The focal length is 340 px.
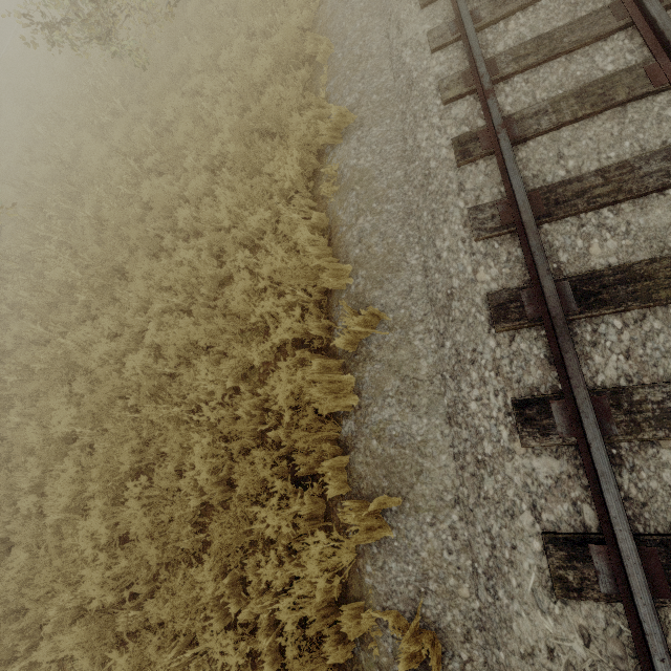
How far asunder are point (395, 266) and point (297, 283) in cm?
145

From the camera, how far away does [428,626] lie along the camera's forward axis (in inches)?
113

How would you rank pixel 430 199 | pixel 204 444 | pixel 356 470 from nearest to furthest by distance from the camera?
pixel 356 470 < pixel 430 199 < pixel 204 444

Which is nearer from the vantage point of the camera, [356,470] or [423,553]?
[423,553]

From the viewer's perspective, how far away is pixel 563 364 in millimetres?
2732

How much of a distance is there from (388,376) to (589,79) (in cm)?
385

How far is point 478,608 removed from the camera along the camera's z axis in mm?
2754

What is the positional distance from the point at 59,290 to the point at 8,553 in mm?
5204

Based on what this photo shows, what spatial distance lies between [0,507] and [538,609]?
9.02 metres

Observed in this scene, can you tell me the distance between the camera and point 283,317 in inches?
194

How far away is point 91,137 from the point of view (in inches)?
392

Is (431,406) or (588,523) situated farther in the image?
(431,406)

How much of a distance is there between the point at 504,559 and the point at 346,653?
1.83 meters

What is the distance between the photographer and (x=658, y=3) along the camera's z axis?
3.28 meters

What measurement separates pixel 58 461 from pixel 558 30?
9.74 m

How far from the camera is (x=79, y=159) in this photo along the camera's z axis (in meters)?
9.86

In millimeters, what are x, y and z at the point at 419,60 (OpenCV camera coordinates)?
(1186, -3868, 4715)

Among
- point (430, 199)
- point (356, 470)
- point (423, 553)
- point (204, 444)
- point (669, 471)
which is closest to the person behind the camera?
point (669, 471)

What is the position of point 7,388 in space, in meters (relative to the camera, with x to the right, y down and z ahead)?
(-6.68, 1.08, 6.84)

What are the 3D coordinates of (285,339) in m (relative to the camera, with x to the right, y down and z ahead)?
(-0.68, 0.05, 4.59)

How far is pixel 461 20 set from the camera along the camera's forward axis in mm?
4352

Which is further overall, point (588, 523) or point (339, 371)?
point (339, 371)

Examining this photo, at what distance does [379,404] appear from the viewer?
11.9 feet
